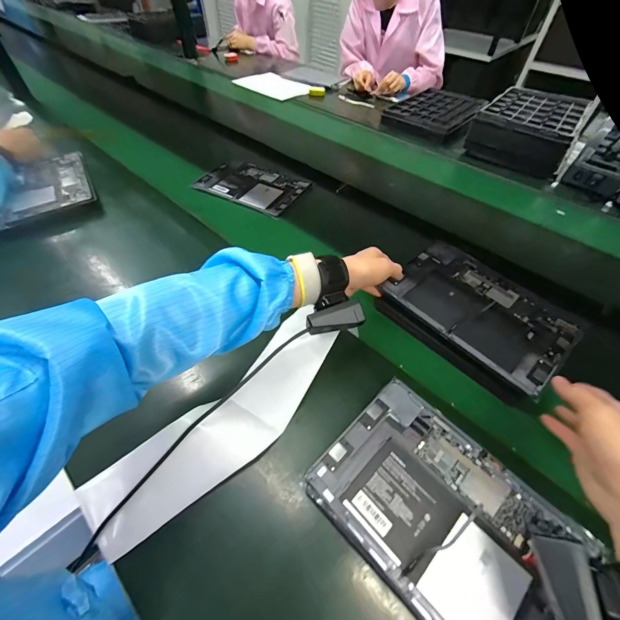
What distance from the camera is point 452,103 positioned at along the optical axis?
1076 mm

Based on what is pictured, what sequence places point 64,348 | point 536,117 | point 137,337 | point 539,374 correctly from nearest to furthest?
point 64,348 → point 137,337 → point 539,374 → point 536,117

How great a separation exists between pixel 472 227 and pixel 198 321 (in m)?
1.073

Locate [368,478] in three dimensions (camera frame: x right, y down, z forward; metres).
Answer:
(0.065, 0.186, 0.340)

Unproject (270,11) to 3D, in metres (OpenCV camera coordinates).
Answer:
(-0.204, -1.544, 1.598)

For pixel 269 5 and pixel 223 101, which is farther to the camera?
pixel 269 5

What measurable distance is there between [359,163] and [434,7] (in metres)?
0.653

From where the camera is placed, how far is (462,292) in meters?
0.487

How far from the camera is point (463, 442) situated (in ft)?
1.185

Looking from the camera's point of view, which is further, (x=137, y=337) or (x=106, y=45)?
(x=106, y=45)

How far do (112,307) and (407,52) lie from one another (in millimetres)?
1667

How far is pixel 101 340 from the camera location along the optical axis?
0.234 meters

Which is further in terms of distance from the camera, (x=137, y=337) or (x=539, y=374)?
(x=539, y=374)

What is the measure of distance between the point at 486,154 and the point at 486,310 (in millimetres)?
649

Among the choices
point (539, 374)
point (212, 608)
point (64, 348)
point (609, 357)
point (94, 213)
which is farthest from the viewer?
point (94, 213)

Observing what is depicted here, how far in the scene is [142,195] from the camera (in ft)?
2.212

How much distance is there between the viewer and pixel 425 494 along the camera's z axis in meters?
0.331

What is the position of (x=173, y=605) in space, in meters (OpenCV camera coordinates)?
(-0.135, 0.291, 0.304)

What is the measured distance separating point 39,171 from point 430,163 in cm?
104.5

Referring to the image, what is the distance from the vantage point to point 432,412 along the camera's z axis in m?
0.381

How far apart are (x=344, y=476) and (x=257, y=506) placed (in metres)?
0.107

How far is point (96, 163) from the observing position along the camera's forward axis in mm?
806

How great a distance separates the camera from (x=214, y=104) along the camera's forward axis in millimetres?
1308
